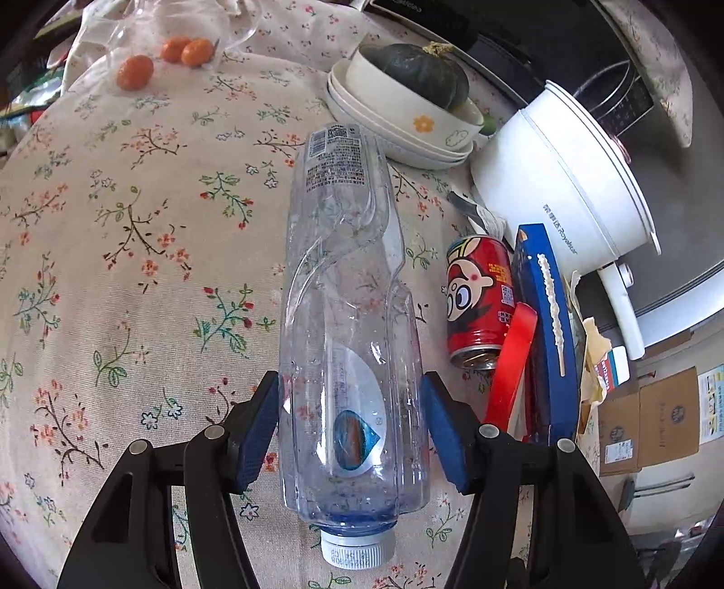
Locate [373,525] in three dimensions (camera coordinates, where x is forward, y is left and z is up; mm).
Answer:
(68, -6, -68)

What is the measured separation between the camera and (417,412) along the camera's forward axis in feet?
0.29

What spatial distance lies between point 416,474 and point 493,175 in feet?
0.99

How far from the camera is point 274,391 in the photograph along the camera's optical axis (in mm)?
91

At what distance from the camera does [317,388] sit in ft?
0.28

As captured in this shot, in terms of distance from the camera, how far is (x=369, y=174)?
0.419 ft

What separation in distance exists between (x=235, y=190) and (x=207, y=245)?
0.153ft

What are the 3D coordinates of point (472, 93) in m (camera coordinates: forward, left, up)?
(0.315, -0.185, 0.331)

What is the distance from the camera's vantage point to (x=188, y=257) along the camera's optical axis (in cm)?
13.5

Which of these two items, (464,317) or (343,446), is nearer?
(343,446)

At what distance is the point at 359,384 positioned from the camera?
8.5 centimetres

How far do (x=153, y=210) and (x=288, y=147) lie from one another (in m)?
0.12

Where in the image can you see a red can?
(480, 299)

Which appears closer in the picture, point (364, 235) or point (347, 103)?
point (364, 235)

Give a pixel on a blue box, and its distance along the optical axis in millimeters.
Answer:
(550,326), 162 millimeters

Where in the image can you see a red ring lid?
(512, 367)

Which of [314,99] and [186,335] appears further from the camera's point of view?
[314,99]

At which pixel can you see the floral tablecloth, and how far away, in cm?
[136,236], 12.3 cm

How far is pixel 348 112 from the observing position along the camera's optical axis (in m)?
0.21

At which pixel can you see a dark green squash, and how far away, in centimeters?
[416, 73], 17.9 centimeters

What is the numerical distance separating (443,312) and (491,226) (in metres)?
0.09

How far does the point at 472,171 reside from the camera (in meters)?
0.29

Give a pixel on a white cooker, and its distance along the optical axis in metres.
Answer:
(561, 181), 0.195 metres
